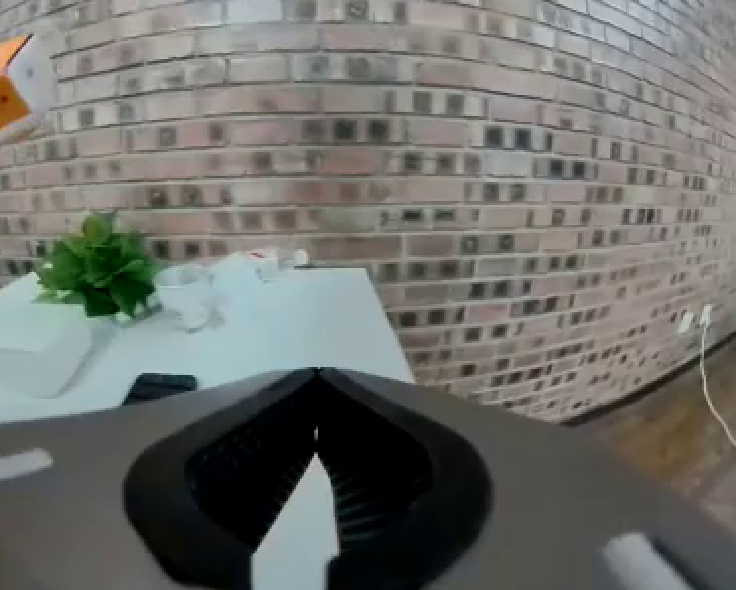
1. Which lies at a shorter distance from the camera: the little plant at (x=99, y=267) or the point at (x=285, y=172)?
the little plant at (x=99, y=267)
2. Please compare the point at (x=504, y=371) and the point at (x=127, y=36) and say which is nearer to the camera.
the point at (x=127, y=36)
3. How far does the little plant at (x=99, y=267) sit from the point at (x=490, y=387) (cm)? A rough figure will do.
about 96 centimeters
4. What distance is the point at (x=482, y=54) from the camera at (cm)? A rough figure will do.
about 46 centimeters
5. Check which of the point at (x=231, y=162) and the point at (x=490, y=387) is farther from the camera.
the point at (x=490, y=387)
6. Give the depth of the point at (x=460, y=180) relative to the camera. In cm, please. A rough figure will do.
about 57 centimeters
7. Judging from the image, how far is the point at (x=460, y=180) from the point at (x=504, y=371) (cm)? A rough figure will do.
about 56 centimeters
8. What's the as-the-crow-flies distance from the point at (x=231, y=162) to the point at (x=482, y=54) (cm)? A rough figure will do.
about 55 centimeters
